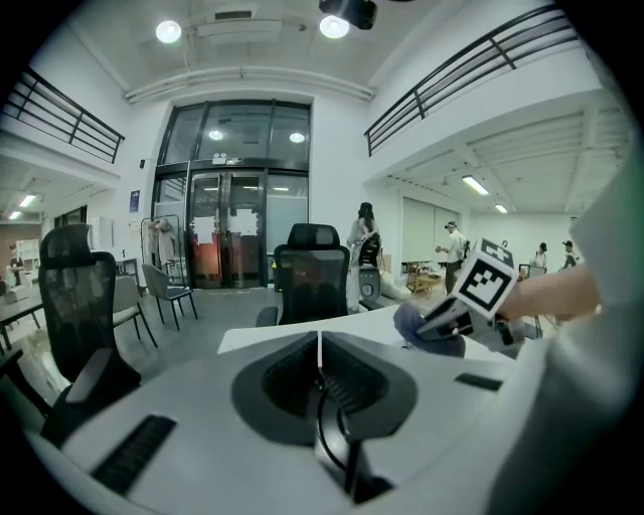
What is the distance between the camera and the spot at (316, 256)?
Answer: 1.00m
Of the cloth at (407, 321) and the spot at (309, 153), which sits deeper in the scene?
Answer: the spot at (309, 153)
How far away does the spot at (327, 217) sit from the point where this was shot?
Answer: 3.05m
